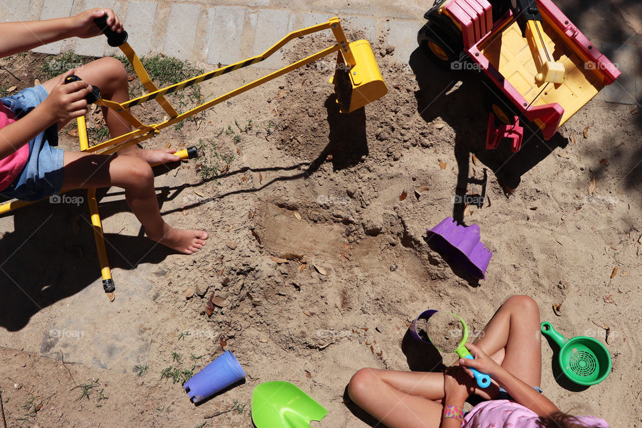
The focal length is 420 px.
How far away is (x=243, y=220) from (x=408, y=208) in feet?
3.41

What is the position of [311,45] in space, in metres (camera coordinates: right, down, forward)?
(-0.06, -1.18, 2.96)

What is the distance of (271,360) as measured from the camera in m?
2.45

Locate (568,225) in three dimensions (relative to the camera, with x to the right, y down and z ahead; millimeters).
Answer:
(1597, 76, 2725)

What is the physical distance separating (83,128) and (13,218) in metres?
0.74

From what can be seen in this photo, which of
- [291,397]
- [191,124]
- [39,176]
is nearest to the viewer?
[39,176]

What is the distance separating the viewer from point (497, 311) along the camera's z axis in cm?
253

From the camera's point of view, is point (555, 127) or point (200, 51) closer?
point (555, 127)

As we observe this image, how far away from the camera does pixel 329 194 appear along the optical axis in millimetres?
2715

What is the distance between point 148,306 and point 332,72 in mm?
1893

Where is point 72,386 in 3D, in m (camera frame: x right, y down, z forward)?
(-1.42, 0.99, 2.41)

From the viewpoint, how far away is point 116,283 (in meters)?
2.57

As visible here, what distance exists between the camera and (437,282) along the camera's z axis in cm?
261

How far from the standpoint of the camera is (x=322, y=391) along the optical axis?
2412 mm

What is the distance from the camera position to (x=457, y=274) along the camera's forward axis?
8.54 feet

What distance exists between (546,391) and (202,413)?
2.01 metres

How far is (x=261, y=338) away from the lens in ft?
8.11

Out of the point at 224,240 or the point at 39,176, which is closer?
the point at 39,176

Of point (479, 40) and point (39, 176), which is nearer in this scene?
point (39, 176)

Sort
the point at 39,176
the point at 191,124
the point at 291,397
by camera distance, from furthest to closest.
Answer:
the point at 191,124 → the point at 291,397 → the point at 39,176

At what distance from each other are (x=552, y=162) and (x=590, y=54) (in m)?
0.68

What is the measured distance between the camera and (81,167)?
6.69ft

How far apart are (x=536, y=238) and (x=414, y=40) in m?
1.60
